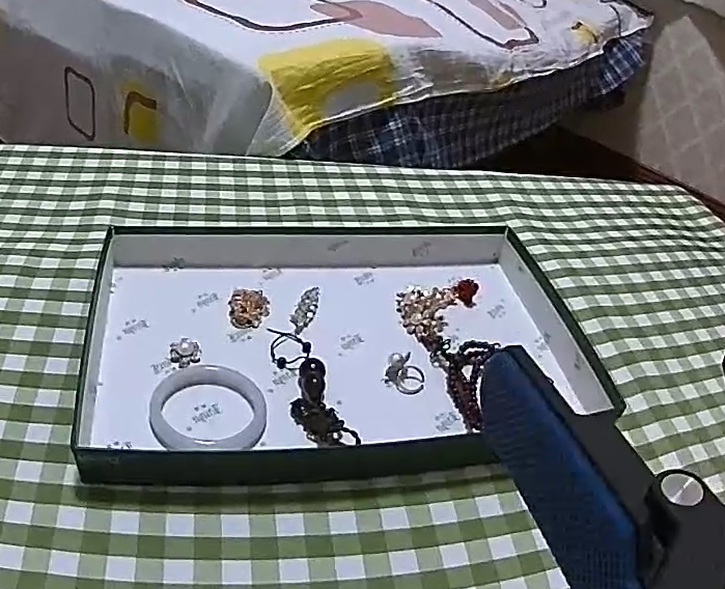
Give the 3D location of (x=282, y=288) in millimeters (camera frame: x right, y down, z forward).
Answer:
(-60, -4, 481)

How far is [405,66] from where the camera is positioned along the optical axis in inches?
32.52

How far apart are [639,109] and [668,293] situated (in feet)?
4.706

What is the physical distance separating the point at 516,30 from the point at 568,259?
0.785 m

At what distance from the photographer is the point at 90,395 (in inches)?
13.71

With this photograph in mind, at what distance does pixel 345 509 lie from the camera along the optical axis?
0.342 m

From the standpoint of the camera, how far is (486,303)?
0.504m

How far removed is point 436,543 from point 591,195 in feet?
1.682

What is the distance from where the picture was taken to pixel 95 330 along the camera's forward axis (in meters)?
0.378

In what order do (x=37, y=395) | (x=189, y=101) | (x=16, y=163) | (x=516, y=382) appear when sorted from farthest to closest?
(x=189, y=101) → (x=16, y=163) → (x=37, y=395) → (x=516, y=382)

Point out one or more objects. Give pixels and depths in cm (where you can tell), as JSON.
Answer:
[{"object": "ring", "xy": [403, 374]}, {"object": "white jade bangle", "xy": [206, 409]}, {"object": "dark green tray", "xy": [116, 468], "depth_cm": 30.9}, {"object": "dark bead string", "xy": [313, 400]}, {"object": "bed", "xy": [220, 25], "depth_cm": 76.2}]

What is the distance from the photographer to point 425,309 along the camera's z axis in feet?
1.591

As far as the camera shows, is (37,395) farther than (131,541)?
Yes

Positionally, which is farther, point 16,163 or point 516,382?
point 16,163

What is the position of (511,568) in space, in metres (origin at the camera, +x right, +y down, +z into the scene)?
(0.088, 0.152, 0.325)

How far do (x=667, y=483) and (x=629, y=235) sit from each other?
61.6cm

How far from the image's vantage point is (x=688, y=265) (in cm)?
60.0

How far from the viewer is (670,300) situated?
0.548 m
